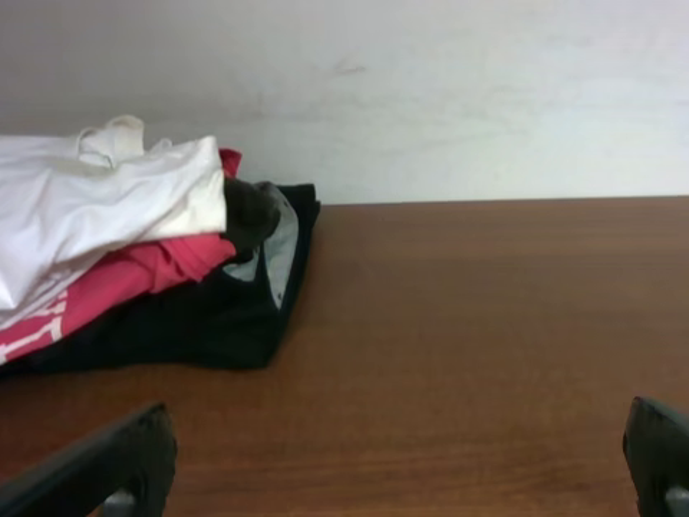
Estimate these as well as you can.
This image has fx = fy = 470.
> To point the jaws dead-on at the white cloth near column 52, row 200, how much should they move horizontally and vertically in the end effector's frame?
Left 9.0 inches and down 1.0 inches
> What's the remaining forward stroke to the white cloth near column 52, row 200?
Approx. 8.5 inches
